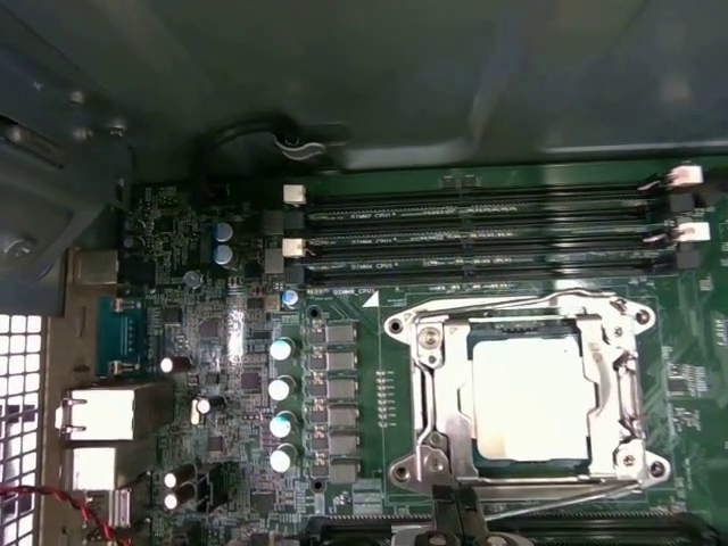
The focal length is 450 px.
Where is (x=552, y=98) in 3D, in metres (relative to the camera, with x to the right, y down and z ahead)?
(0.057, -0.055, 0.137)

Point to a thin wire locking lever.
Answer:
(538,300)

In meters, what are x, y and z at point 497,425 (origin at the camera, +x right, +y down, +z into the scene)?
(0.049, 0.054, 0.164)

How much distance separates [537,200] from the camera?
0.584ft

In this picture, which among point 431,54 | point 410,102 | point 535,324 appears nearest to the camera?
point 431,54

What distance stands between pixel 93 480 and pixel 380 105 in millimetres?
156

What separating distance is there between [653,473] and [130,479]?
191mm

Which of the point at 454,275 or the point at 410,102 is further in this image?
the point at 454,275

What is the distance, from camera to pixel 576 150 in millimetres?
173

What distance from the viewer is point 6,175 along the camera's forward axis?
0.340 feet

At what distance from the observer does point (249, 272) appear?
0.182 metres

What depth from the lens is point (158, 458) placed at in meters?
0.177

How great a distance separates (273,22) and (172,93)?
0.041m

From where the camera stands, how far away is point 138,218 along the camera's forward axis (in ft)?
0.611

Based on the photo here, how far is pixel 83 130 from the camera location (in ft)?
0.416

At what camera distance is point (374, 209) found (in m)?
0.182

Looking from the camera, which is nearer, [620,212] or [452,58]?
[452,58]

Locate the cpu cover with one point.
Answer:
(447, 421)

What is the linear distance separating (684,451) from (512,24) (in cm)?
16.2
